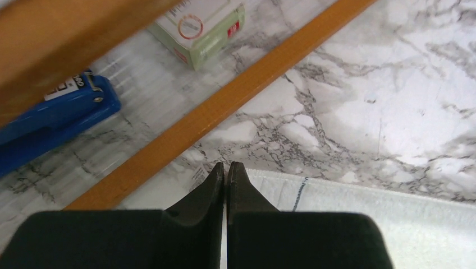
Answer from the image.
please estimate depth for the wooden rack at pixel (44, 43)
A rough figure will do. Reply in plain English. The wooden rack at pixel (44, 43) sits 5 cm from the camera.
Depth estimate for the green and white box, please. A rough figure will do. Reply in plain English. Seen from the camera, the green and white box lies at a depth of 17 cm.
